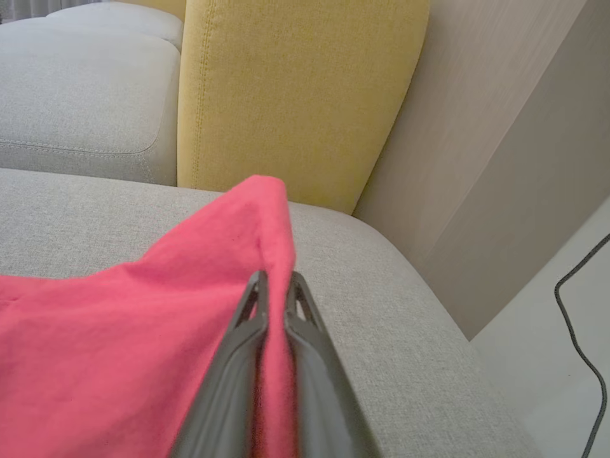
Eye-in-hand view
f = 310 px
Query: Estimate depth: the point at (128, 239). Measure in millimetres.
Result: That's 245 millimetres.
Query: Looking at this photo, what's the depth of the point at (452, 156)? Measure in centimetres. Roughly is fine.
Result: Its depth is about 42 centimetres.
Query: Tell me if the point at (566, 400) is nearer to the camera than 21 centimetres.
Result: no
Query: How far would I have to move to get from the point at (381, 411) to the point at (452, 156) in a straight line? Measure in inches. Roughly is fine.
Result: The distance is about 13 inches.
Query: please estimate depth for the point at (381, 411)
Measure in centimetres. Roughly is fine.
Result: It's about 19 centimetres away.
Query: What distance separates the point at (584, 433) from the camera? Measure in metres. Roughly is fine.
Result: 0.45 metres, roughly.
